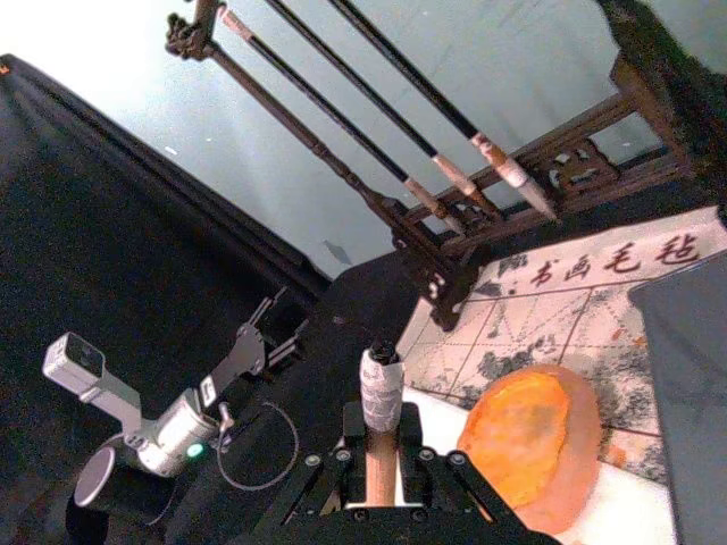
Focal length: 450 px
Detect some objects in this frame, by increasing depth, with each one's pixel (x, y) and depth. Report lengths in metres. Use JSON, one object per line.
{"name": "dark gray flat board", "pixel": [684, 312], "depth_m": 0.166}
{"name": "dark wooden brush rack", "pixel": [685, 103], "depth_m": 0.202}
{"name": "orange paint dish", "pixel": [534, 434], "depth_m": 0.248}
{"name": "calligraphy brush", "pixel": [507, 167], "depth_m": 0.282}
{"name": "calligraphy felt mat", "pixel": [567, 304], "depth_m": 0.319}

